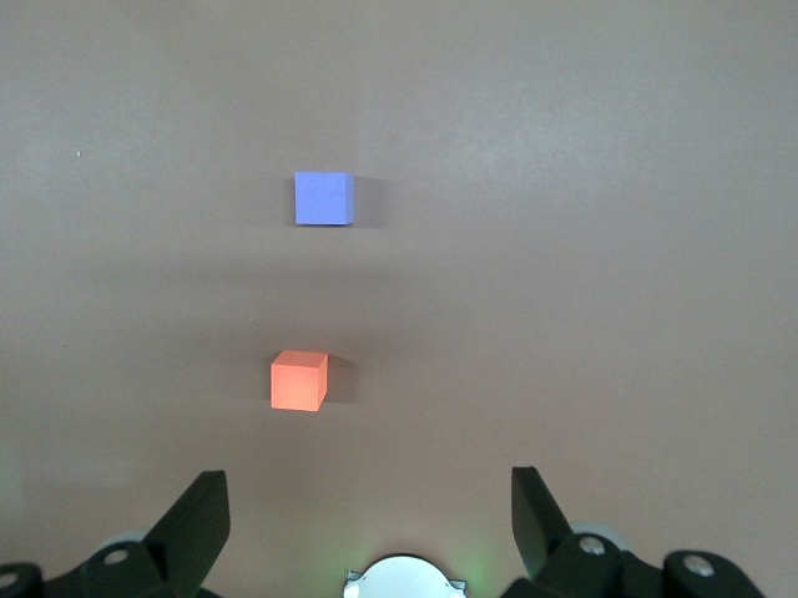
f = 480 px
Please work out how wide the blue block seen at (x=326, y=193) is. It's about 67 mm across.
Edge to edge, how wide is the orange block seen at (x=297, y=370)? Maybe 72 mm.
Depth estimate for the blue block seen at (x=326, y=193), please. Depth: 561 mm.
